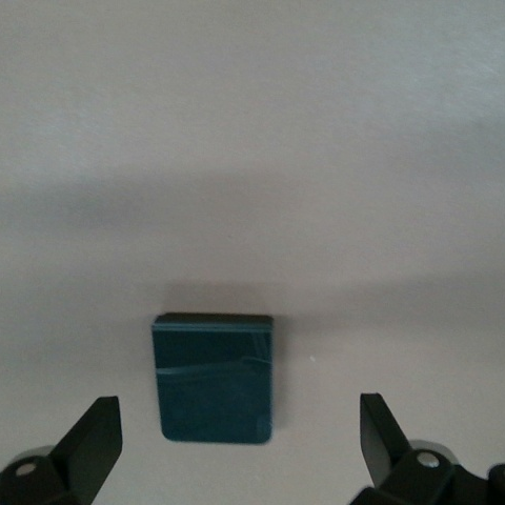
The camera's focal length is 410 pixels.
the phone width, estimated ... 0.068 meters
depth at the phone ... 0.240 meters
